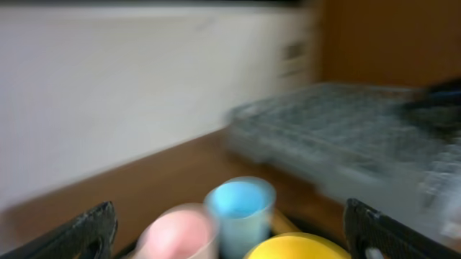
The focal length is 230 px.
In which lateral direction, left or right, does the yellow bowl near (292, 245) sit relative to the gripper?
right
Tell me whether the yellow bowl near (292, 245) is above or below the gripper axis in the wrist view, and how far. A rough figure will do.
down by 7 in
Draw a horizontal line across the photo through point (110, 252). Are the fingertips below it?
no
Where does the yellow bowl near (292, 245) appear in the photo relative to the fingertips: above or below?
below
